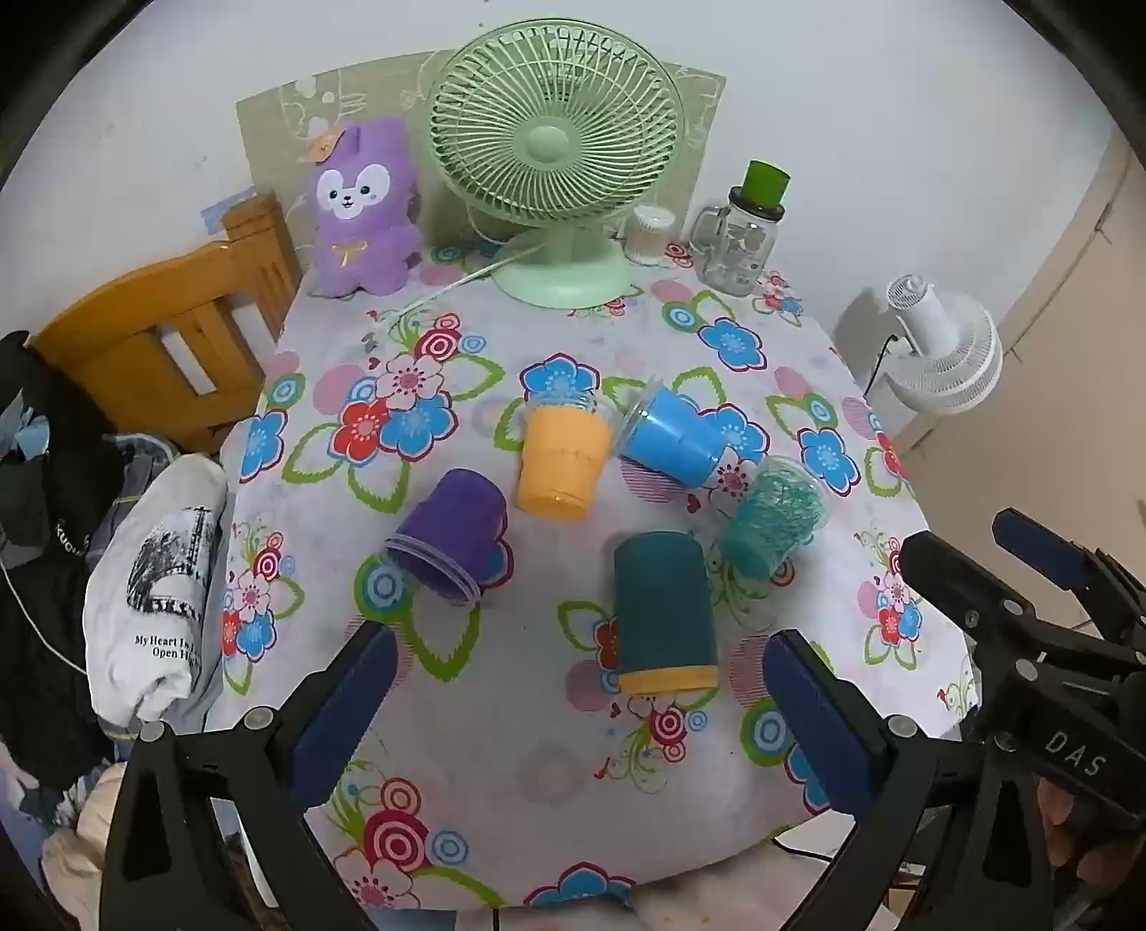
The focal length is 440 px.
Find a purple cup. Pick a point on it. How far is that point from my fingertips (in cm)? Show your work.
Where the fingertips would meet: at (575, 613), depth ≈ 13.1 cm
Purple cup: at (448, 534), depth ≈ 26.8 cm
Ahead = object depth - fingertip depth = 26.8 - 13.1 = 13.7 cm
Right of the fingertips ≈ -8.0 cm
Down from the fingertips ≈ -1.3 cm
Straight-line distance = sqrt(ahead^2 + right^2 + down^2) = sqrt(13.7^2 + (-8.0)^2 + (-1.3)^2) = 15.9 cm
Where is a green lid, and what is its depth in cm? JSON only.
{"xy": [766, 186], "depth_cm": 38.4}
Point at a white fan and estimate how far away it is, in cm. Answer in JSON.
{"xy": [939, 344], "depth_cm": 57.1}
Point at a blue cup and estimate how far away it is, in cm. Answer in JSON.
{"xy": [673, 437], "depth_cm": 33.0}
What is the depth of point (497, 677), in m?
0.29
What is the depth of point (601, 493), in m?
0.36
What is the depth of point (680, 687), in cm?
24.4
